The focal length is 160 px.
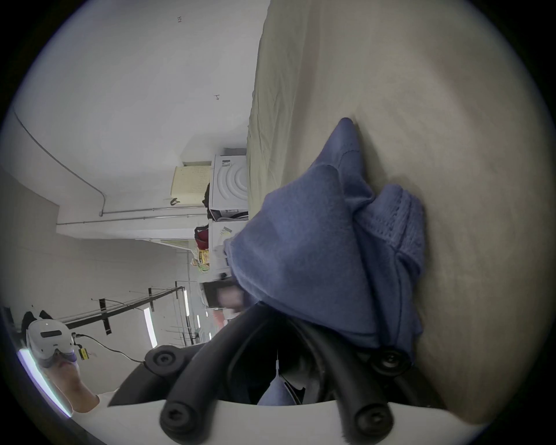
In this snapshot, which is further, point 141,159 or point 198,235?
point 141,159

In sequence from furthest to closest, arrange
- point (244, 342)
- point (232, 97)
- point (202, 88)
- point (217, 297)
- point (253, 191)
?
point (232, 97) > point (202, 88) > point (253, 191) > point (217, 297) > point (244, 342)

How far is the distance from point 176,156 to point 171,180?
608mm

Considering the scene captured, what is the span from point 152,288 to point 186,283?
0.82m

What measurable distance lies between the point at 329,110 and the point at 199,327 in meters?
3.85

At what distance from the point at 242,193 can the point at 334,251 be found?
1393 mm

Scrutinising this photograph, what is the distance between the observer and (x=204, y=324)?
276.3 centimetres

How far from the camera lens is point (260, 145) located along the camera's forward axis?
37.3 centimetres

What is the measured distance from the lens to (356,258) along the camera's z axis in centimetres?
5.9

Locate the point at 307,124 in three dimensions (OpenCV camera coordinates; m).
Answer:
(0.023, -0.075, 0.111)

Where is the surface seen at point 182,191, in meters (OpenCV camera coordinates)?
(-0.998, -0.323, 1.519)

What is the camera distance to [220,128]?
1247 millimetres

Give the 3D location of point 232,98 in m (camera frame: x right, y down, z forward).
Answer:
(-0.337, -0.906, 0.951)

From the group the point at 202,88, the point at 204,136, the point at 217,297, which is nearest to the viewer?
the point at 217,297

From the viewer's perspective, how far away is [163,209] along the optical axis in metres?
2.03

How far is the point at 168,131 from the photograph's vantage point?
111.8 centimetres

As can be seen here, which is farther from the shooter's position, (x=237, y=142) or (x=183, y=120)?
(x=237, y=142)

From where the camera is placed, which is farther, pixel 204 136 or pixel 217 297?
pixel 204 136

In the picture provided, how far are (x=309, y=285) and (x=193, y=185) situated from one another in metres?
1.80

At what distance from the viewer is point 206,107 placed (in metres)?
0.99

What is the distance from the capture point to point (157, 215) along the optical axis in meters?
1.99

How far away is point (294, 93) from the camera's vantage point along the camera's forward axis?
122mm

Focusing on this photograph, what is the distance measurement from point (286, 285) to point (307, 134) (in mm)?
107
